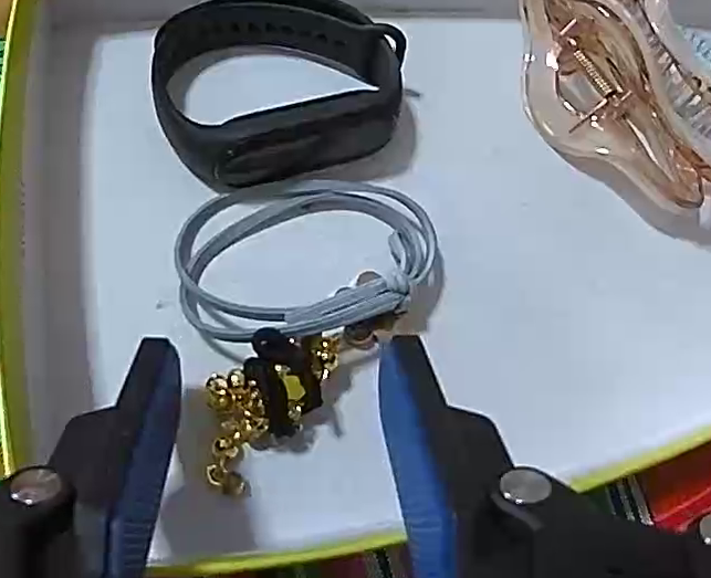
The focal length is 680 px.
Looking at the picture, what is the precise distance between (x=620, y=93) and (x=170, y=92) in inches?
4.78

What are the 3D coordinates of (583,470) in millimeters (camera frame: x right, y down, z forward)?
(54, 44, 151)

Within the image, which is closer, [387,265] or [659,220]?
[387,265]

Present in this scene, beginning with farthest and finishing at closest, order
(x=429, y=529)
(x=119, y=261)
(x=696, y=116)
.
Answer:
(x=696, y=116) → (x=119, y=261) → (x=429, y=529)

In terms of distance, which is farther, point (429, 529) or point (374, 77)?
point (374, 77)

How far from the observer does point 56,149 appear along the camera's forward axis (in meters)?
0.152

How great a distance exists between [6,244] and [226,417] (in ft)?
0.178

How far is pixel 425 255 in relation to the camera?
0.526 feet

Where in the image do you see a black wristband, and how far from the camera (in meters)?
[275, 139], 0.151 meters

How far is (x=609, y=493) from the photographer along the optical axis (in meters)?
0.152

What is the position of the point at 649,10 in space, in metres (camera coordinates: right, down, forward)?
(0.092, -0.080, 0.180)

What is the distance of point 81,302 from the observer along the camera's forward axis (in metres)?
0.140

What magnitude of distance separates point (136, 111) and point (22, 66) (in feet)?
0.113

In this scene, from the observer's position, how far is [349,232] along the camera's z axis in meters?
0.162

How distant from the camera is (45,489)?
0.250 ft

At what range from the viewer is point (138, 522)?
8.3 cm

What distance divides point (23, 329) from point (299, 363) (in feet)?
0.173

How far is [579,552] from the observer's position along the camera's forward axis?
2.85 inches
